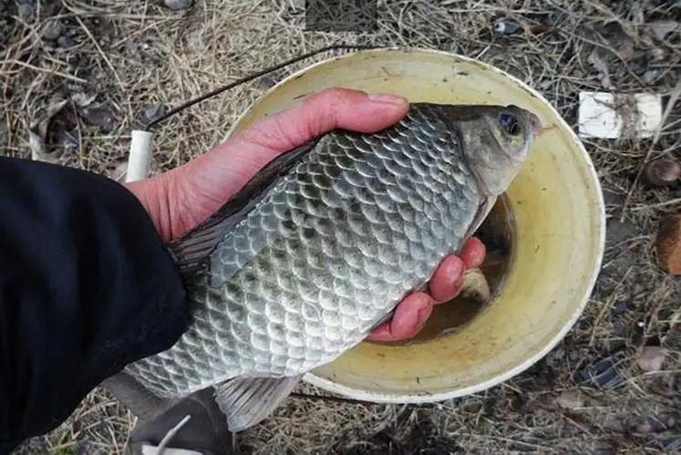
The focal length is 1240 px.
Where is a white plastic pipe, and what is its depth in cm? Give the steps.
Position in the image: (139, 156)
Edge pixels: (134, 180), (143, 131)
Size in pixels = √((143 − 134)² + (180 − 131)²) = 50 px
True size ≈ 4.3 cm
Distance from the camera = focal length × true size / size in pixels = 1240 × 4.3 / 50 = 106.6 cm
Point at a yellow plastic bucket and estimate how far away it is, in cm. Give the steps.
Position in the image: (536, 246)
Edge pixels: (440, 52), (503, 380)
Size in pixels = √((503 − 440)² + (380 − 52)²) = 334 px
True size ≈ 28.2 cm
Distance from the camera = focal length × true size / size in pixels = 1240 × 28.2 / 334 = 104.7 cm
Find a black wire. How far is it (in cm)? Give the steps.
Position in the image: (252, 77)
Edge pixels: (143, 127), (382, 46)
Size in pixels = √((382 − 143)² + (127 − 46)²) = 252 px
True size ≈ 23.1 cm
Distance from the camera = focal length × true size / size in pixels = 1240 × 23.1 / 252 = 113.7 cm
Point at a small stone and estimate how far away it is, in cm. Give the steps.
Position in the image: (601, 374)
Edge pixels: (577, 373), (621, 375)
Size in pixels = √((621 − 577)² + (375 − 373)²) = 44 px
True size ≈ 4.2 cm
Distance from the camera = focal length × true size / size in pixels = 1240 × 4.2 / 44 = 118.4 cm
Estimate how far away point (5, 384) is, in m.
0.851
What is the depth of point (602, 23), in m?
1.213
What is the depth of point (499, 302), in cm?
107.0
